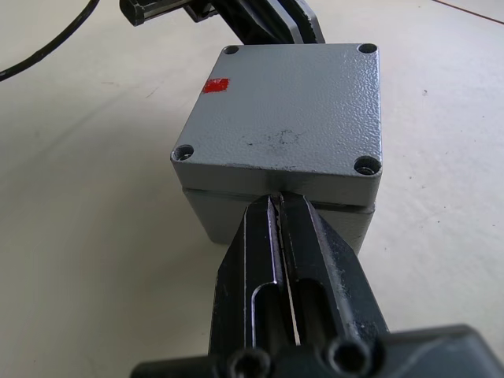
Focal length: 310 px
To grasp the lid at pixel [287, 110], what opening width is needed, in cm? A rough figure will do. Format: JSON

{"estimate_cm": 7}

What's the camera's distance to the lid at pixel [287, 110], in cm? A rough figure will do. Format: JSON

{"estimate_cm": 11}

